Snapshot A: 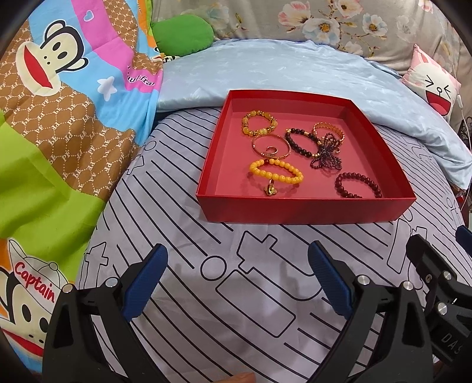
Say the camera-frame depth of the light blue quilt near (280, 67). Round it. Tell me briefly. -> About 42 centimeters from the camera.
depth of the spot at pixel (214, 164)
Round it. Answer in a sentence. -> I'd say 21 centimeters.
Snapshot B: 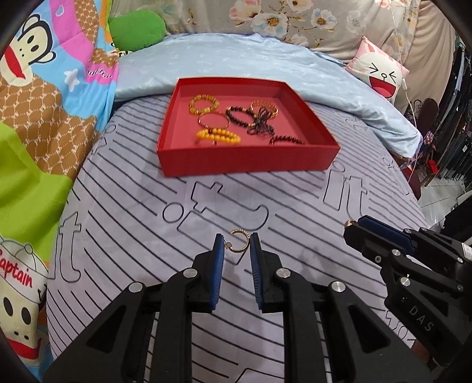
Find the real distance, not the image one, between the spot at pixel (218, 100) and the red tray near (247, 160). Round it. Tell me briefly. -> Straight line: 21 centimeters.
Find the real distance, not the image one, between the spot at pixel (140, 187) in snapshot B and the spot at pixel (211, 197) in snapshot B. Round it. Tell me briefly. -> Somewhere around 9 centimeters.
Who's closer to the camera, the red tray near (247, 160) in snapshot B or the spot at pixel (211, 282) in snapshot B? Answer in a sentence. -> The spot at pixel (211, 282) in snapshot B is nearer the lens.
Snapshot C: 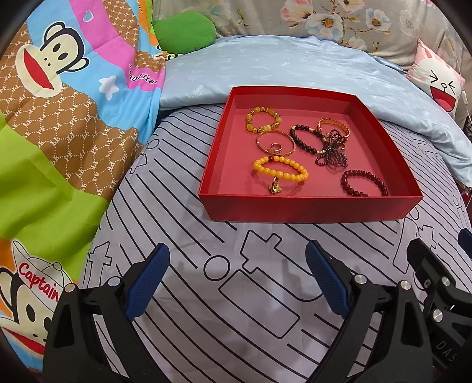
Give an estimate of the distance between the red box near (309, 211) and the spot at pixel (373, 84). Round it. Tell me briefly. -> Looks like 49 centimeters.
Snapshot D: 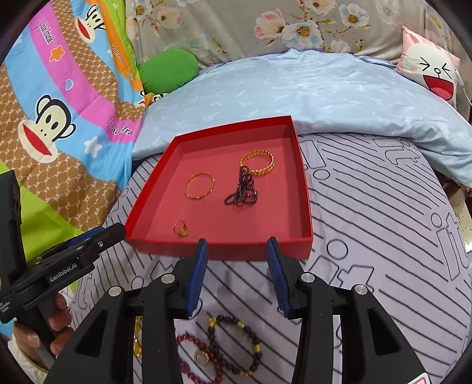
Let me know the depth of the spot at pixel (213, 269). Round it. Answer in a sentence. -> It's roughly 20 centimeters from the lens.
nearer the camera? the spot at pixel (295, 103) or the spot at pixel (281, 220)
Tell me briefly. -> Going with the spot at pixel (281, 220).
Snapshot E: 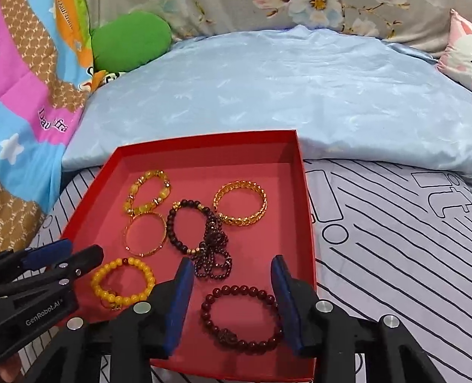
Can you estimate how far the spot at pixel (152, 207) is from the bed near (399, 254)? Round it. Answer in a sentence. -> That's roughly 27 centimeters.
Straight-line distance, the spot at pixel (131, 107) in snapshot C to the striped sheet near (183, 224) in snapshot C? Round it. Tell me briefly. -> approx 30 centimeters
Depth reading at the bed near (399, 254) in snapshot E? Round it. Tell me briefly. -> Roughly 17 centimeters from the viewpoint.
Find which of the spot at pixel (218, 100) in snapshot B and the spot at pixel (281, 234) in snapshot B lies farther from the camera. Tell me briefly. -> Farther: the spot at pixel (218, 100) in snapshot B
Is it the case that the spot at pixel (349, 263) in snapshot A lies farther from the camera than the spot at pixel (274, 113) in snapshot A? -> nope
